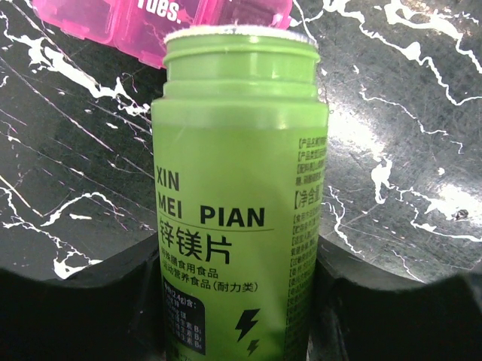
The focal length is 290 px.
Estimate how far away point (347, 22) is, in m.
0.123
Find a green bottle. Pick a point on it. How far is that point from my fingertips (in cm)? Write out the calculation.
Where the fingertips would meet: at (238, 221), depth ≈ 14.9 cm
Green bottle: at (239, 118), depth ≈ 6.1 cm
Forward = object depth − fingertip depth = 6.1 − 14.9 = -8.8 cm
Right of the fingertips ≈ 0.1 cm
Down from the fingertips ≈ -3.3 cm
Total distance = √(forward² + right² + down²) = √((-8.8)² + 0.1² + (-3.3)²) = 9.4 cm
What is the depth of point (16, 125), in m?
0.136
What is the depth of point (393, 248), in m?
0.158
